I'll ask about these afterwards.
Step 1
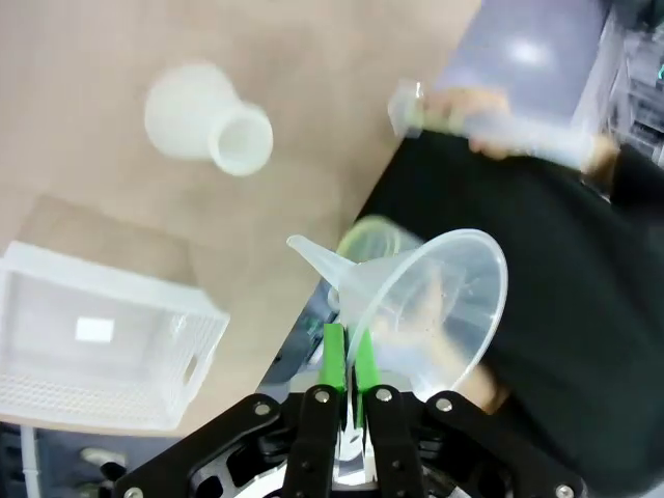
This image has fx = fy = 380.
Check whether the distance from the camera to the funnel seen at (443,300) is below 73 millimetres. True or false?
False

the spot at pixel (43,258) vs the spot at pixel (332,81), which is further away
The spot at pixel (332,81)

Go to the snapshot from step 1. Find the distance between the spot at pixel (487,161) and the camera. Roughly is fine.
487 millimetres

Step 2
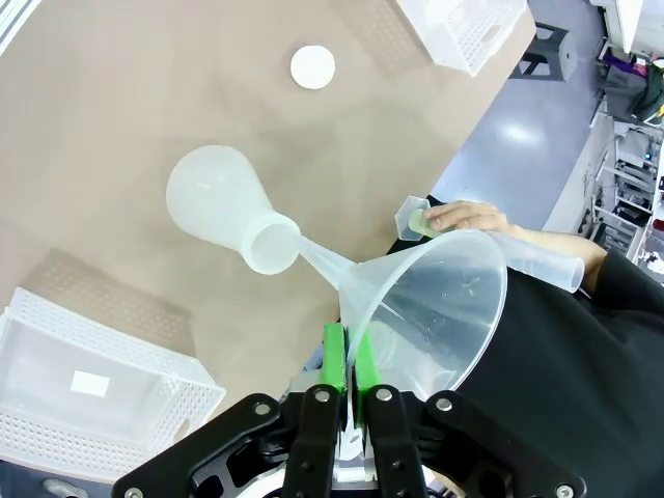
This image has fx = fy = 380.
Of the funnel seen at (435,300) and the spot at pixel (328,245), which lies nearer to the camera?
The funnel seen at (435,300)

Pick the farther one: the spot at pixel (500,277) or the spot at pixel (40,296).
The spot at pixel (40,296)

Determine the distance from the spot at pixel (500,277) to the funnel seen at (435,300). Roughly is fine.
36 millimetres

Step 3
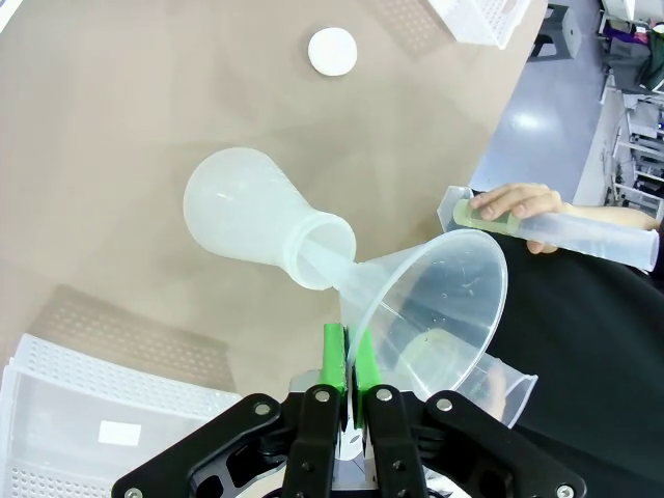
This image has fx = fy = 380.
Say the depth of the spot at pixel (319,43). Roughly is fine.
342 millimetres

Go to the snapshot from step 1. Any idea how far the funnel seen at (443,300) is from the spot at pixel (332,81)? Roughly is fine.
375 millimetres

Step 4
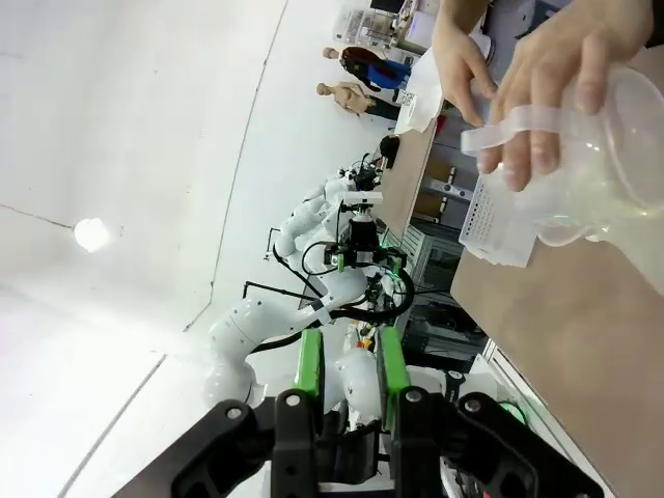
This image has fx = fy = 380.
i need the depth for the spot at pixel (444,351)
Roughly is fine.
2048 millimetres

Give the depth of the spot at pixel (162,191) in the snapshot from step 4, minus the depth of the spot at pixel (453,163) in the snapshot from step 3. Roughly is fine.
4080 millimetres

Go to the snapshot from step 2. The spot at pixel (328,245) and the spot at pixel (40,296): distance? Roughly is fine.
386 millimetres

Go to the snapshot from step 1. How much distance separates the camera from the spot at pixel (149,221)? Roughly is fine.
404 millimetres

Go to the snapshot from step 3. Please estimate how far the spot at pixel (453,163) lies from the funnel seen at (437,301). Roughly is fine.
393 millimetres

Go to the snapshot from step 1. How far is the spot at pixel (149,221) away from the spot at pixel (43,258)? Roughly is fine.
136 millimetres

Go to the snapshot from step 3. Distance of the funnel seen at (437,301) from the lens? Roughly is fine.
180 millimetres

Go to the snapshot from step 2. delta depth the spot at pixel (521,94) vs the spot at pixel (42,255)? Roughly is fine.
1876 millimetres

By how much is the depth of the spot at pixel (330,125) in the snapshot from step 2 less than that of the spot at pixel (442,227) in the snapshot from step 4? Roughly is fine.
1907 millimetres

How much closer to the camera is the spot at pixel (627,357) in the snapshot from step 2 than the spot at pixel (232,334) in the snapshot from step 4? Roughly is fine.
455 millimetres

